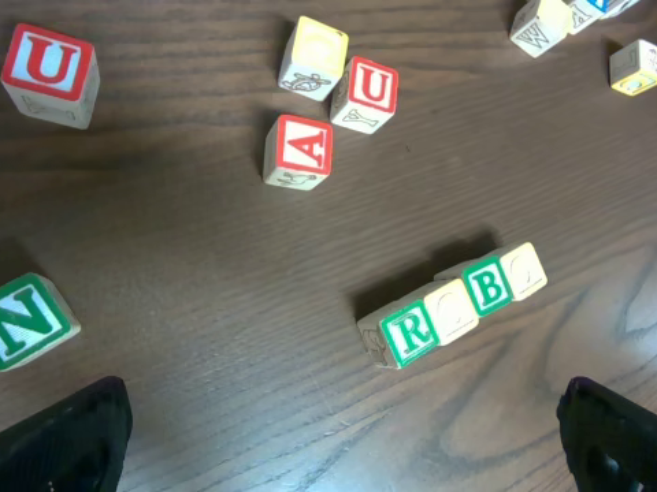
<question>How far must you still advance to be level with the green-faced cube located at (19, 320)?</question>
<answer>7.2 cm</answer>
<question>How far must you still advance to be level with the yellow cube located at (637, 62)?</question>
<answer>32.8 cm</answer>
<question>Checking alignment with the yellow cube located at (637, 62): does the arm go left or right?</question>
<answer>Right</answer>
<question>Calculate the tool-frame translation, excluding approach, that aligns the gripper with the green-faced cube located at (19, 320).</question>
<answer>12.6 cm to the left, 3.0 cm down</answer>
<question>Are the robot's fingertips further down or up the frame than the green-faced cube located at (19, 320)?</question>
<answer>Down</answer>
